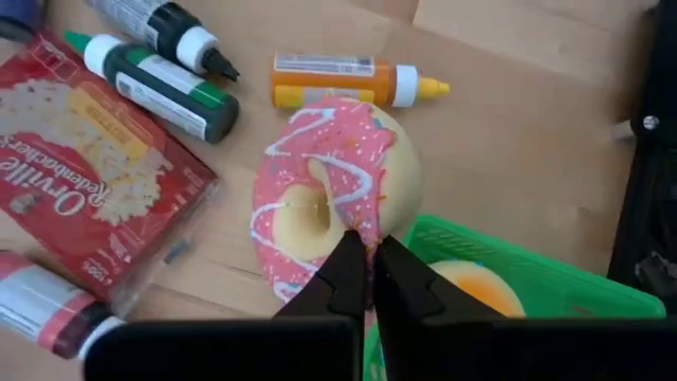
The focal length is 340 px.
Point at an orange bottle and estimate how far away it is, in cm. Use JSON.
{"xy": [349, 80], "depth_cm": 22.0}
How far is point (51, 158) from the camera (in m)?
0.220
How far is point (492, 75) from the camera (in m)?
0.254
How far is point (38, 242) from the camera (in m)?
0.231
